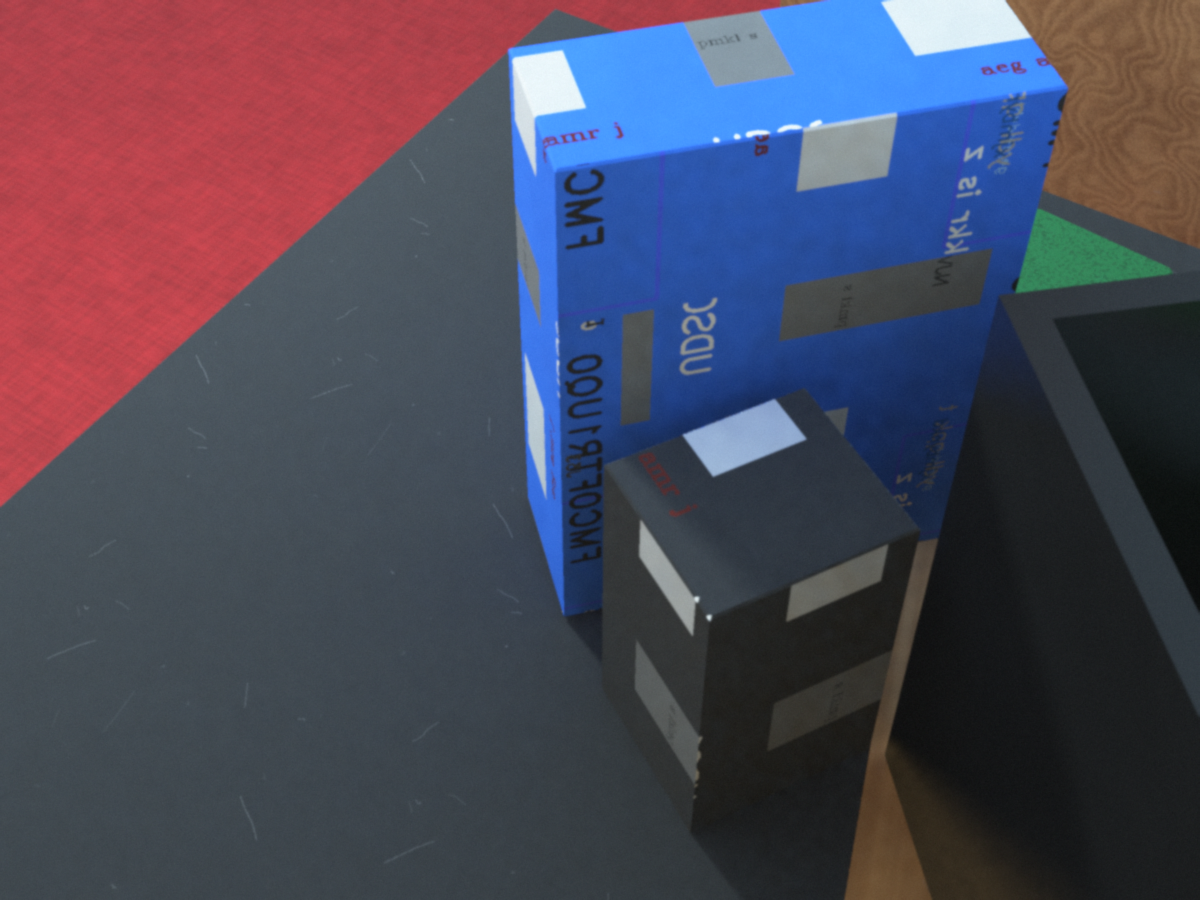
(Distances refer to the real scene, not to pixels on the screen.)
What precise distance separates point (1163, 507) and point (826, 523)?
3.79 inches

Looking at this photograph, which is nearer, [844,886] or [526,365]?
[844,886]

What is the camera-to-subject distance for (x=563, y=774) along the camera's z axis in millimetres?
586

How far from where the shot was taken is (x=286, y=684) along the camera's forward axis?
0.610 m

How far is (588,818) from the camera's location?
0.575 metres

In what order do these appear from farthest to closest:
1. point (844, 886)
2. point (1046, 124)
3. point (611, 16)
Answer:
point (611, 16), point (844, 886), point (1046, 124)

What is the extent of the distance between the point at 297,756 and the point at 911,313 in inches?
10.18

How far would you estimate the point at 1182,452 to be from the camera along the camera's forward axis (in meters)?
0.471

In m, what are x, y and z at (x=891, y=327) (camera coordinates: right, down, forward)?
(0.095, -0.040, 0.555)

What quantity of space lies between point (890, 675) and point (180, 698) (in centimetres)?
25.5

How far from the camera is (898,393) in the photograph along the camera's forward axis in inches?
22.88

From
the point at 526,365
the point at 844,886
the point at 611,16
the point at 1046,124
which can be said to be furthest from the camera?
the point at 611,16

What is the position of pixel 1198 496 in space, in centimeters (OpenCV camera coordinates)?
(17.2, 1.3, 48.8)

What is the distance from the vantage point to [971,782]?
49.8cm

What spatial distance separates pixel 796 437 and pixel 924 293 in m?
0.068

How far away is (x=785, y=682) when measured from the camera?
1.730 ft

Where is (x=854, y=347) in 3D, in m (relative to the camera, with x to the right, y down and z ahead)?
(0.084, -0.034, 0.558)

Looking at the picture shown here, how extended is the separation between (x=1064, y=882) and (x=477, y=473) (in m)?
0.312

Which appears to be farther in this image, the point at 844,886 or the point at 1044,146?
the point at 844,886

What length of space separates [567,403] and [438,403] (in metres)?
0.169

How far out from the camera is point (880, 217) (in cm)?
51.6

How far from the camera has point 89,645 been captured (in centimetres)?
62.1

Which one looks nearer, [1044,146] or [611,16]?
[1044,146]
